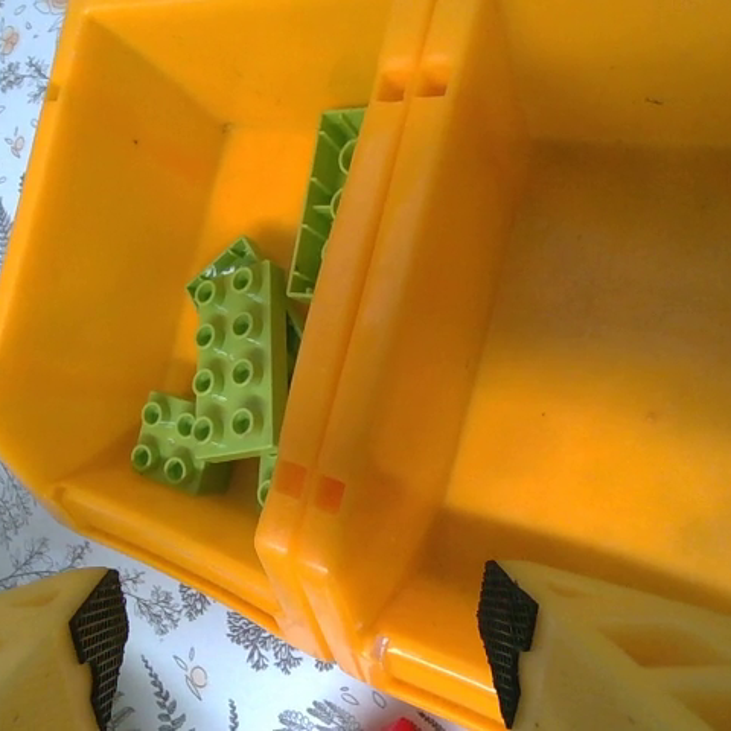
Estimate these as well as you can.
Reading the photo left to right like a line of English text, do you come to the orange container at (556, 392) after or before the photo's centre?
after
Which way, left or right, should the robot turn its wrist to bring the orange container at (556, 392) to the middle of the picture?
right
